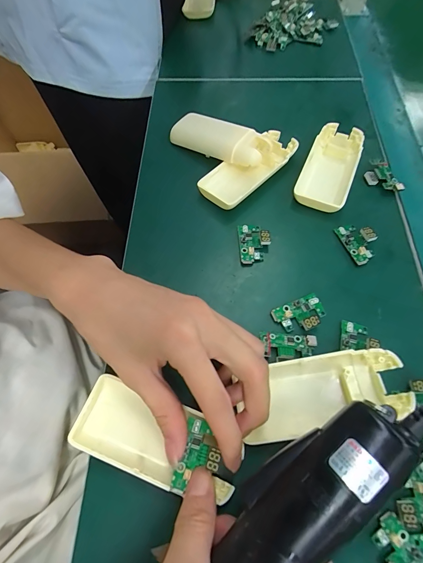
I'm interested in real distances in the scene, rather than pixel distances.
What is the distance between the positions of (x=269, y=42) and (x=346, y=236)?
0.310m

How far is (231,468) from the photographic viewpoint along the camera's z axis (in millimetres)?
178

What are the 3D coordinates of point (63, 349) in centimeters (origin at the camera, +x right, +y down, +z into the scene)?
(-16.0, 7.3, 33.5)

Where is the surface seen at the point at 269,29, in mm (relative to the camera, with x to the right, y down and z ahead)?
(76, -334, 402)

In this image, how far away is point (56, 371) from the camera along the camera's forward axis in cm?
31.9

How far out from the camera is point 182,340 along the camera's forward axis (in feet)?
0.535

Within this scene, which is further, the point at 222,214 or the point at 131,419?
the point at 222,214

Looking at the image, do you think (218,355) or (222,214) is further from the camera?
(222,214)

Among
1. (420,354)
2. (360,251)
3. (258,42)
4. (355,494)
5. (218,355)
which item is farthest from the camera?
(258,42)

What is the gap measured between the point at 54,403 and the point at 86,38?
38.2 centimetres

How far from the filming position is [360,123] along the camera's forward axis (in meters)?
0.335

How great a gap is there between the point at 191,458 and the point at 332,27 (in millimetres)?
534

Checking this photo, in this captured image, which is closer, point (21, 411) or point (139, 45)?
point (21, 411)

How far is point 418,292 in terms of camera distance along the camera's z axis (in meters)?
0.246

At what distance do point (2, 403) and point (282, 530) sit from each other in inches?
10.27

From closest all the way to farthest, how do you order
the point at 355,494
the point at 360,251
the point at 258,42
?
the point at 355,494 < the point at 360,251 < the point at 258,42

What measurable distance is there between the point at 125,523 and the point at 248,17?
591 mm

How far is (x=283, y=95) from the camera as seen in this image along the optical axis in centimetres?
36.9

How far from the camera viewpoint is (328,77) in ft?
1.197

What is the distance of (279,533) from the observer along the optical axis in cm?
13.5

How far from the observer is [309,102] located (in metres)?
0.359

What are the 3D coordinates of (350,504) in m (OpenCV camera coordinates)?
(0.059, 0.095, 0.132)

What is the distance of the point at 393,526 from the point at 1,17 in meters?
0.563
